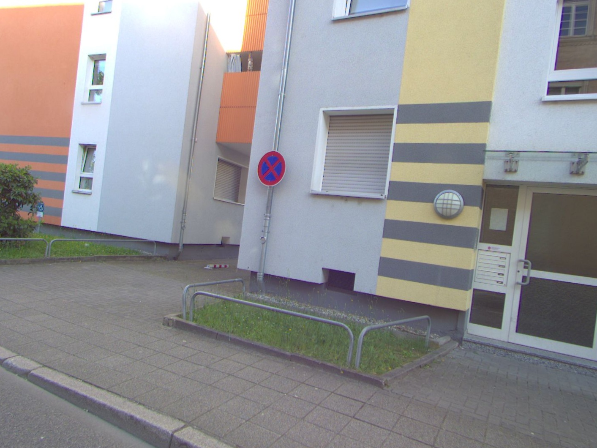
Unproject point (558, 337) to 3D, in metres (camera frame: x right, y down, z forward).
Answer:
(3.43, 1.44, 5.69)

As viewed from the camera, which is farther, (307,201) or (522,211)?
(307,201)

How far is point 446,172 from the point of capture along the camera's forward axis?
6050mm

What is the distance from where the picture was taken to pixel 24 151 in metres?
14.2

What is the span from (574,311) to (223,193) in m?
11.1

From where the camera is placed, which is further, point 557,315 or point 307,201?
point 307,201

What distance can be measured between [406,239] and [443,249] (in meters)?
0.53

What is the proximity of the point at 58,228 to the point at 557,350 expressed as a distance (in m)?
14.1

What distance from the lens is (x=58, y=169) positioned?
13.5 m

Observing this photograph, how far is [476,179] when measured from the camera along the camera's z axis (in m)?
5.87

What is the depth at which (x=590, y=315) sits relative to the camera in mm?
5560

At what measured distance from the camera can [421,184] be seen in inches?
243

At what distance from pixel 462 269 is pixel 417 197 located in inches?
45.4

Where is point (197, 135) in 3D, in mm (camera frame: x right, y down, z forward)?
(-3005, -2526, 12310)

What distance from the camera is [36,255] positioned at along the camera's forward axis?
8898 millimetres

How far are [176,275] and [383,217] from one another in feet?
17.0

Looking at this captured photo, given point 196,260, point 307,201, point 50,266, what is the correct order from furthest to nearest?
point 196,260 > point 50,266 > point 307,201

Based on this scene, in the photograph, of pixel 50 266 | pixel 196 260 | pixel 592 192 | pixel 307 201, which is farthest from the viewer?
pixel 196 260

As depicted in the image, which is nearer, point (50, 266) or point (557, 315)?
point (557, 315)

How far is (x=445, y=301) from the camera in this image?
5.92m

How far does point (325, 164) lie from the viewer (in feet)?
23.7

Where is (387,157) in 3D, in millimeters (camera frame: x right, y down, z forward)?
(1395, -1014, 6727)

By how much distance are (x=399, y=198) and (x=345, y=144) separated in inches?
55.1
